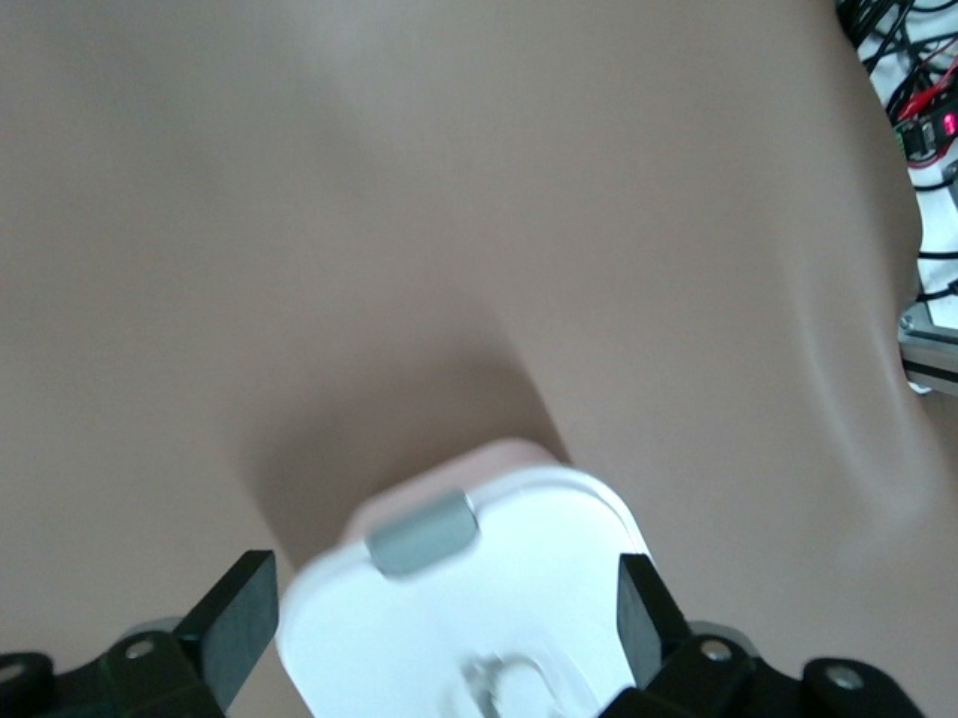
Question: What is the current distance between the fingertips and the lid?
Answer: 206 millimetres

